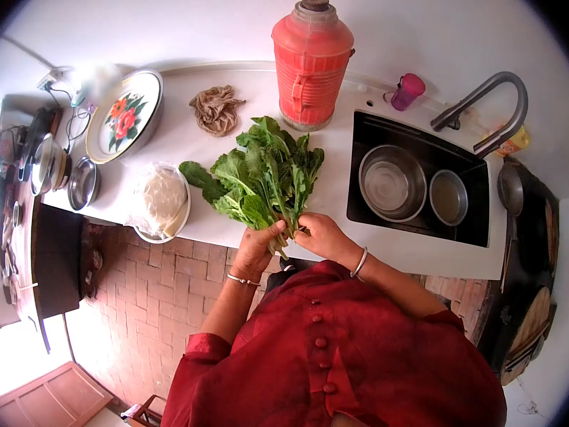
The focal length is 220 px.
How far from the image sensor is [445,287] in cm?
99.0

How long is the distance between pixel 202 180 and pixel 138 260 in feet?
3.844

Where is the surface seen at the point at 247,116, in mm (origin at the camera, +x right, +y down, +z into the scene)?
(-110, -295, 607)

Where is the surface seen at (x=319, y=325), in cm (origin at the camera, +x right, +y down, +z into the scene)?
(4.1, 12.7, 22.4)

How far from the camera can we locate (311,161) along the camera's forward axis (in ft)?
1.777

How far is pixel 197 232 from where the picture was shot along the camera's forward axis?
0.562 metres

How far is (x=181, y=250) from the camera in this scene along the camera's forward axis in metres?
1.304

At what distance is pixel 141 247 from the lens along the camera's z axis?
1.322 metres

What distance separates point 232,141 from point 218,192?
6.14 inches

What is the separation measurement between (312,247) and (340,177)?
0.915 ft

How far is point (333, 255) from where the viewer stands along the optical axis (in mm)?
367

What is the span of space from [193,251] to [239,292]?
3.457ft

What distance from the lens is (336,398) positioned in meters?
0.134

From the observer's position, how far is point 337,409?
0.121 meters

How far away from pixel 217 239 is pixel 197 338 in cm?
29.5

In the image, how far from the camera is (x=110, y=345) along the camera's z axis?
3.995 feet

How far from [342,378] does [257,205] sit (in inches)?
12.57

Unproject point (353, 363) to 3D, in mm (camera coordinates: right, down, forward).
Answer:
(71, 150, 174)
